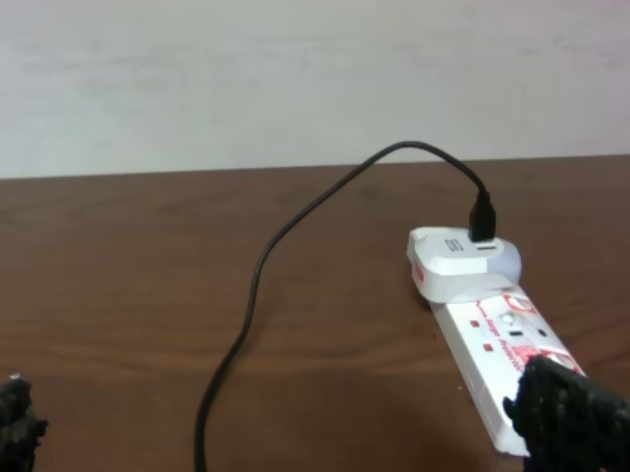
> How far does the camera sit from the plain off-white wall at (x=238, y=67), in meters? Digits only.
0.557
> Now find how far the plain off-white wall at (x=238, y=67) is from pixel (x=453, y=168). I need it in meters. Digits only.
0.292
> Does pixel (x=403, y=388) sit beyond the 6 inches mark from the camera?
yes
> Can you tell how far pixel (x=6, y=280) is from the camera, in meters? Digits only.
0.407
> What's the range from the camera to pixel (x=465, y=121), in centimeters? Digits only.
61.5
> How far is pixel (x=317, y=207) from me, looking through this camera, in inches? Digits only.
20.8
